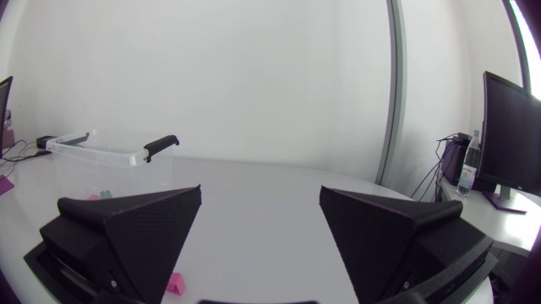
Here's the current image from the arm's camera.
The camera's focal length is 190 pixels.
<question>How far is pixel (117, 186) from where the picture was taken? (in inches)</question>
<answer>About 8.8 in.</answer>
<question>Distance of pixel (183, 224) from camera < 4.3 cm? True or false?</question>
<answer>False.</answer>
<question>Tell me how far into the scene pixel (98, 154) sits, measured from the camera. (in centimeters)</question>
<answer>Roughly 20.3 cm.</answer>
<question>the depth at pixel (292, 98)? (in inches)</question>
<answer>The camera is 30.6 in from pixel (292, 98).</answer>
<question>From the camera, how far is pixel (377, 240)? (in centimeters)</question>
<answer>I'd say 5.1 cm.</answer>
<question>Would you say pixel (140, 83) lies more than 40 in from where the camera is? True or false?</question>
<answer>False.</answer>
